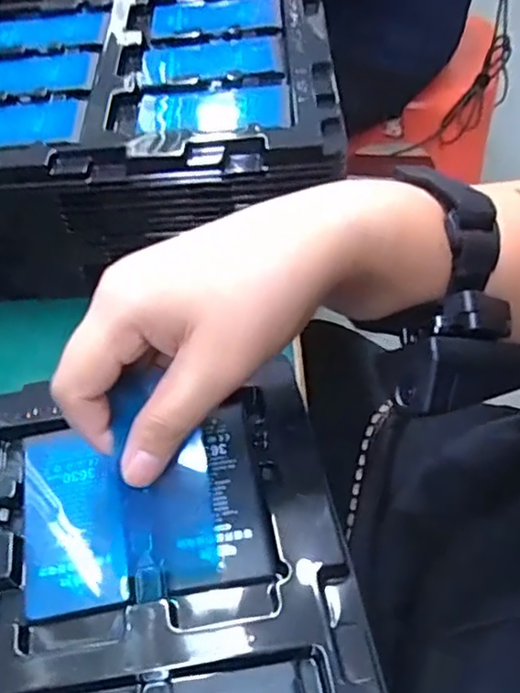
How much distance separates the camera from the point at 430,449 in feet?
1.406

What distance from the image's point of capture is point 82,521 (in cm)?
25.4

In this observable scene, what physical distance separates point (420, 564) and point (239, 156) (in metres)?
0.275

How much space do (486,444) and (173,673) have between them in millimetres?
284

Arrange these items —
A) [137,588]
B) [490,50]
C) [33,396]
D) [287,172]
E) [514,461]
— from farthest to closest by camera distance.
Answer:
[490,50] > [514,461] > [287,172] > [33,396] > [137,588]

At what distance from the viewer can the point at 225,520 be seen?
0.254m

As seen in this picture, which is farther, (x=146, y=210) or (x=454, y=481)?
(x=454, y=481)

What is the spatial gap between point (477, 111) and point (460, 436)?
0.785 m

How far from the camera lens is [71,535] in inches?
9.85

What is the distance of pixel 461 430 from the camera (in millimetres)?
429

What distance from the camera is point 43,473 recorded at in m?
0.270

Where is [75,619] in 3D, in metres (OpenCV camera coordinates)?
(-0.072, 0.107, 0.227)

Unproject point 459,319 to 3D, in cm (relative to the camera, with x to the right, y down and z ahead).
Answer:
(7.9, -0.9, 25.8)

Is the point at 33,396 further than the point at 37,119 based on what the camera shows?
No

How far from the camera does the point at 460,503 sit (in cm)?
41.6

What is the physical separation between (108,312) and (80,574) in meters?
0.110

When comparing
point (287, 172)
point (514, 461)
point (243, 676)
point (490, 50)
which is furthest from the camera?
point (490, 50)

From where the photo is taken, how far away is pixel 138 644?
0.220 metres

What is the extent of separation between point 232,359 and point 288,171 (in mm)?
168

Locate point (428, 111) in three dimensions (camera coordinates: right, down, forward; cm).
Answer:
(27.2, -37.9, 109.5)

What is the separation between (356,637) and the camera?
0.227 meters

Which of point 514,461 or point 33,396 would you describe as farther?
point 514,461

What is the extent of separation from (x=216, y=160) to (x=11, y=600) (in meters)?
0.248
